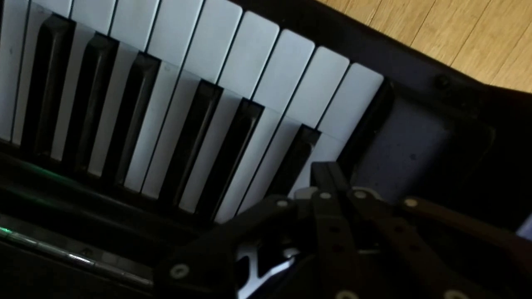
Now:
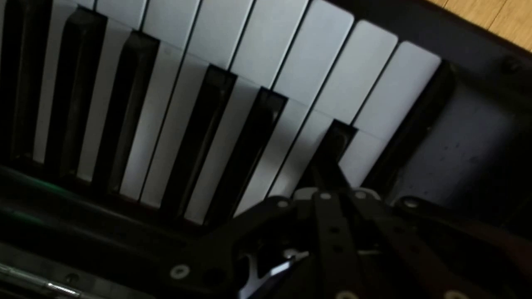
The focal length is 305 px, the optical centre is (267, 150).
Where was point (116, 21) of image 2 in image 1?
[126, 44]
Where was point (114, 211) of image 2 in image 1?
[119, 201]
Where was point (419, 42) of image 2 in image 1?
[367, 63]
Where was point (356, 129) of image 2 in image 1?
[320, 132]
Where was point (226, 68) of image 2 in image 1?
[214, 82]
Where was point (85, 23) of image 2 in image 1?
[101, 47]
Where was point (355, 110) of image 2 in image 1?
[318, 116]
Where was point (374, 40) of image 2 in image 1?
[331, 62]
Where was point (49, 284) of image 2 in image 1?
[70, 255]
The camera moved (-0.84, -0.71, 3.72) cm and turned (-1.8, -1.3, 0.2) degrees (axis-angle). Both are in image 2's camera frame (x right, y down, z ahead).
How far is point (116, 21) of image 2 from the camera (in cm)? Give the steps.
In image 1: (126, 44)
Lens distortion: small
Without the rotation = (126, 44) rotated by (1.8, 1.3, -0.2) degrees = (132, 35)
Parallax in x = 132 - 116 = 16 px
Pixels from centre = 132 - 267 = -135 px
Depth = (focal length × move right - pixels from centre × move ahead) / parallax = (305 × (-0.84) - (-135) × 3.72) / 16 = (-256.2 - (-502.2)) / 16 = 246 / 16 = 15.4 cm
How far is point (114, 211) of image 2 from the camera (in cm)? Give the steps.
In image 1: (119, 201)
Lens distortion: small
Without the rotation = (119, 201) rotated by (1.8, 1.3, -0.2) degrees = (128, 191)
Parallax in y = 191 - 211 = -20 px
Pixels from centre = 191 - 150 = 41 px
Depth = (focal length × move down - pixels from centre × move ahead) / parallax = (305 × (-0.71) - 41 × 3.72) / (-20) = (-216.55 - 152.52) / (-20) = -369.07 / (-20) = 18.5 cm
